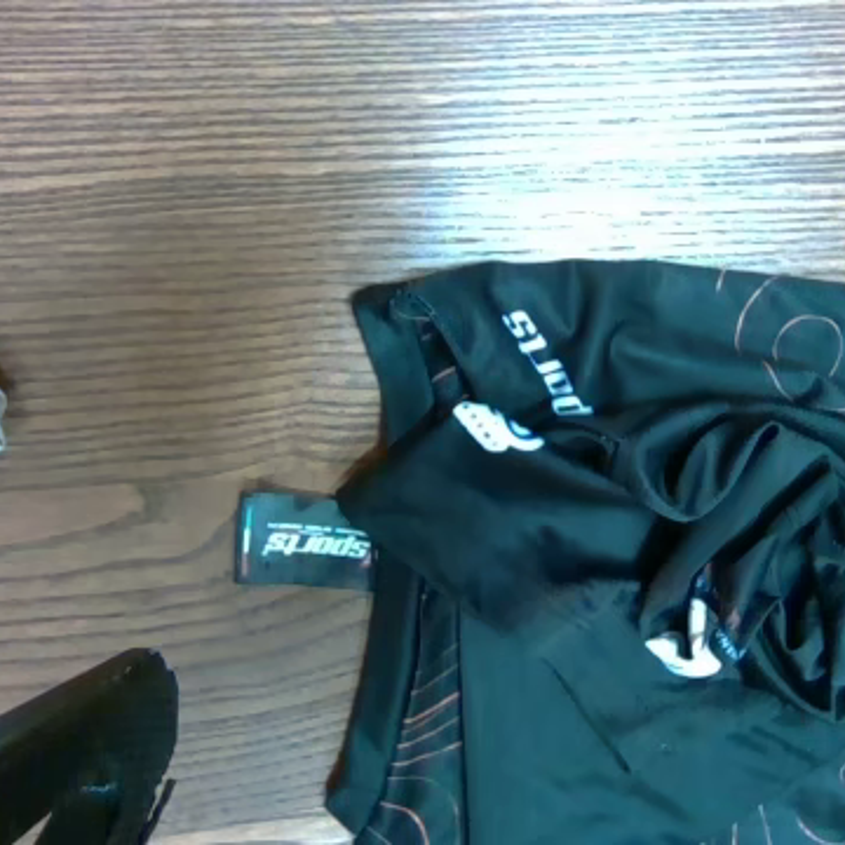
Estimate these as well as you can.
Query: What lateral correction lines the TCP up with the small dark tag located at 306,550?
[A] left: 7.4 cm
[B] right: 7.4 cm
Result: A
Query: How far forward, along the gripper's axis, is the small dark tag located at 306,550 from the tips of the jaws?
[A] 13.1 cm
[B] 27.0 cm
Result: A
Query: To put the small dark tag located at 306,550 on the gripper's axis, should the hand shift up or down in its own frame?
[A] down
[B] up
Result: A
